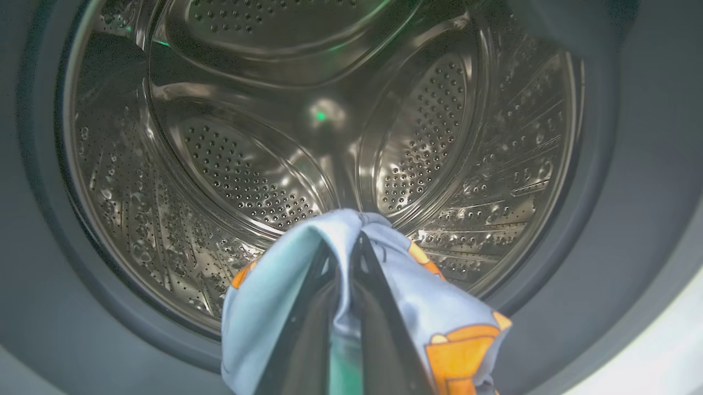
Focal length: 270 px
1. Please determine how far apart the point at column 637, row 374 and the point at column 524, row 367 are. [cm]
~8 centimetres
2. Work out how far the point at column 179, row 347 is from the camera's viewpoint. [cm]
~19 centimetres
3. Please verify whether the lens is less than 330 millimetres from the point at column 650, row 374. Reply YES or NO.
YES
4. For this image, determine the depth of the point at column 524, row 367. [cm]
~17 centimetres
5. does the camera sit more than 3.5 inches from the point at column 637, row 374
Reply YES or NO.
YES
